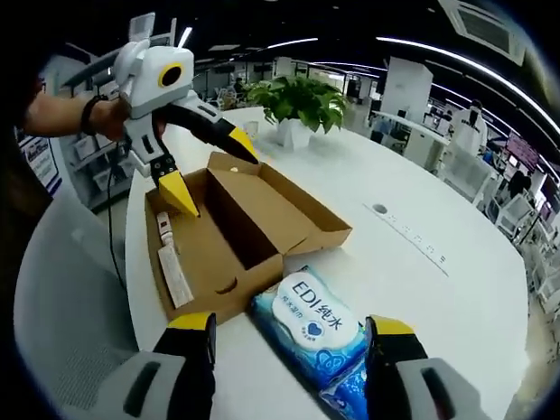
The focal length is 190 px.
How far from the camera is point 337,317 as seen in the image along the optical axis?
0.180 metres

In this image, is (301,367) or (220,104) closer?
(301,367)

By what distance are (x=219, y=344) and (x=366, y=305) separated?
0.754 ft

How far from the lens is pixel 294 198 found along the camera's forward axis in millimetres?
414

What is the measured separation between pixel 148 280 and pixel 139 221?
0.637 ft

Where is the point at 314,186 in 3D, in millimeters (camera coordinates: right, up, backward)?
(95, 66, -519)

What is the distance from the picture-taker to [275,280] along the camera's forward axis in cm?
24.5

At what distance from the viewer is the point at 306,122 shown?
0.601 metres

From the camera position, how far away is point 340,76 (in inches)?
191.10

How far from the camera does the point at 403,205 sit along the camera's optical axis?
47.9 cm

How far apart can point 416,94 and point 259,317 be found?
5644 mm

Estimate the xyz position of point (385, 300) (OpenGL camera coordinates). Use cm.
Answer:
(17.6, -14.8, -25.7)

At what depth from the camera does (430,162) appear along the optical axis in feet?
7.676

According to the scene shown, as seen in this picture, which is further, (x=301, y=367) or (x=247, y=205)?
(x=247, y=205)

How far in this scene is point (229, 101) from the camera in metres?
4.671

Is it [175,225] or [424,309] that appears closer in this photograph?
[424,309]

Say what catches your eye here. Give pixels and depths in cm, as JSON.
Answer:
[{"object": "open box", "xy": [241, 234], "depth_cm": 31.6}, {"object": "white table", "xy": [426, 293], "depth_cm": 25.8}, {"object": "narrow white slip", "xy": [173, 261], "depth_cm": 23.7}]

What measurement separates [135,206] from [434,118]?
227.64 inches
